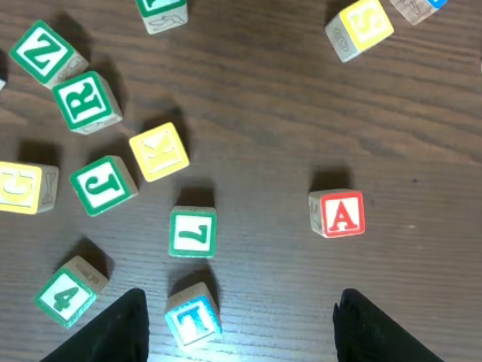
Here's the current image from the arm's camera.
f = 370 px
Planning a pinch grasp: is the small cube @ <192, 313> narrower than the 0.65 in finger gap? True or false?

false

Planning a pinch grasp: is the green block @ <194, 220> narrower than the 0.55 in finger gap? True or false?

false

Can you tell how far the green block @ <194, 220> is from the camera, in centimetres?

around 24.1 cm

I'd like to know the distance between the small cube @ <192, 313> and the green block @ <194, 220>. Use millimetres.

around 61 mm

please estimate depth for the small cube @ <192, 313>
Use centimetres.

around 24.2 cm

